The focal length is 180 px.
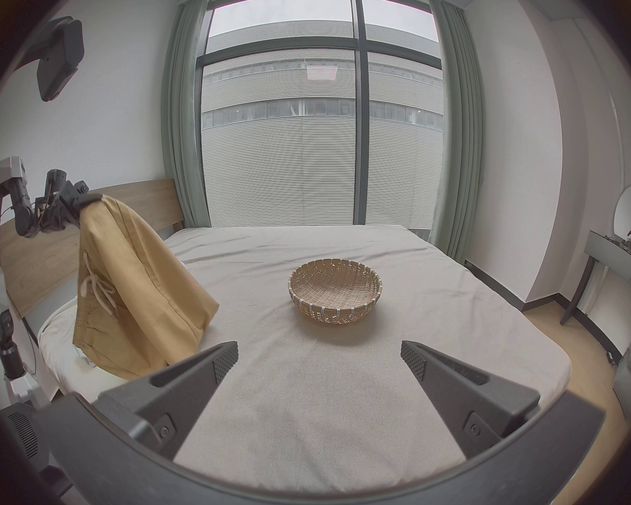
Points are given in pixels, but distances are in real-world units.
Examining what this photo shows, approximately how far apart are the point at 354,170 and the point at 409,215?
626 millimetres

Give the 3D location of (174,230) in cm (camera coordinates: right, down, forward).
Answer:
(-130.6, -20.3, 139.0)

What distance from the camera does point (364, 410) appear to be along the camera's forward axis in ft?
0.81

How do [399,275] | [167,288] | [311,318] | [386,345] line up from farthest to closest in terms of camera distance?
[399,275]
[311,318]
[386,345]
[167,288]

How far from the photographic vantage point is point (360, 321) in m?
0.46

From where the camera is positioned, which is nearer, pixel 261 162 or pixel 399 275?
pixel 399 275

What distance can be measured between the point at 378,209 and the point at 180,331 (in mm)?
1514

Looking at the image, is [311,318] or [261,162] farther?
[261,162]

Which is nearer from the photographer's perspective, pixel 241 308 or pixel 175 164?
pixel 241 308

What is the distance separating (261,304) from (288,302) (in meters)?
0.09

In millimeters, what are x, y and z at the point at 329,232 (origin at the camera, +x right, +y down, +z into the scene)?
(95, -137, 1233)

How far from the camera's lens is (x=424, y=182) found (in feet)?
4.37

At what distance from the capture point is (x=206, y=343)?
38.9 centimetres

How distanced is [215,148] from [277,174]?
63.3 cm

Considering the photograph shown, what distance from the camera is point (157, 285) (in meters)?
0.31

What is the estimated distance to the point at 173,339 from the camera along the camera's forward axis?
0.29 m

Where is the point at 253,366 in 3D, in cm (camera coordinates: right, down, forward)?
(-13.7, 25.0, 34.1)

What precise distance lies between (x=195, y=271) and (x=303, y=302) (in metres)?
0.61

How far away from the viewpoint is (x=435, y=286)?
0.60 metres

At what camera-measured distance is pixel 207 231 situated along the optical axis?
4.398 feet

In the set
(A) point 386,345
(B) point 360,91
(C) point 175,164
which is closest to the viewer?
(A) point 386,345

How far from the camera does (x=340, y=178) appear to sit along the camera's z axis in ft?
4.83

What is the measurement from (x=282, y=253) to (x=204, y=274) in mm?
380
